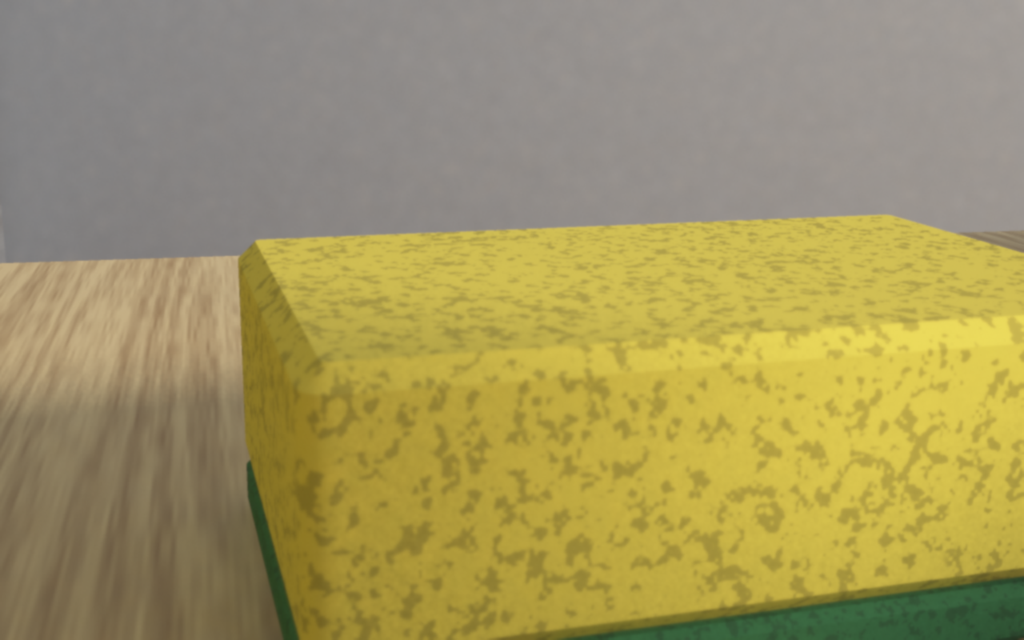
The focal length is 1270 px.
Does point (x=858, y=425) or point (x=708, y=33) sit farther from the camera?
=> point (x=708, y=33)
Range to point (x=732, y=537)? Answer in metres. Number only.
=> 0.11
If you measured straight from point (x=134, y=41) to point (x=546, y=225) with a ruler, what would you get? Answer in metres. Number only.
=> 1.16
